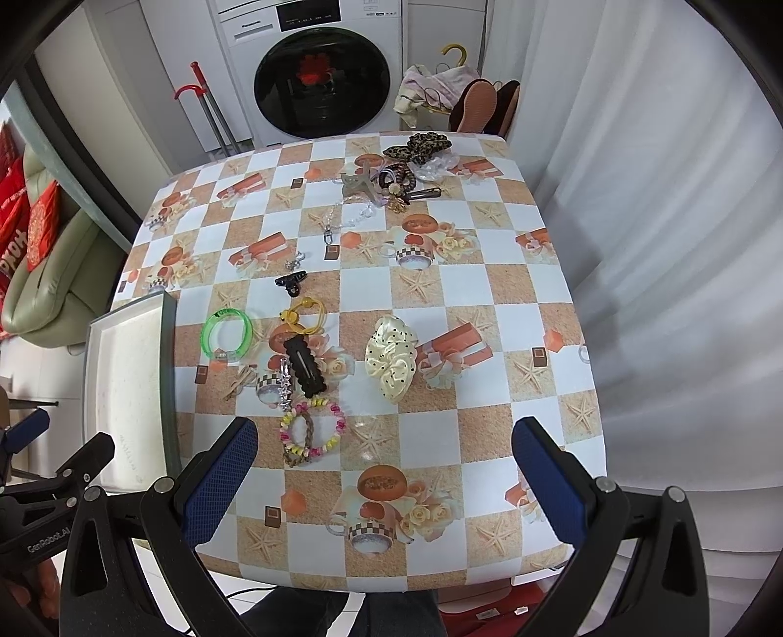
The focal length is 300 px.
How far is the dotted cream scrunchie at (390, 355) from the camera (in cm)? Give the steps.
Real size ≈ 7.4 cm
Edges: (380, 390), (403, 322)
Size in pixels = √((403 - 380)² + (390 - 322)²) = 72 px
Distance = focal length × real size / size in pixels = 300 × 7.4 / 72 = 30.8 cm
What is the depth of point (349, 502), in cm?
29.2
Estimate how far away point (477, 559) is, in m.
0.253
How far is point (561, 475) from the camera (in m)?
0.069
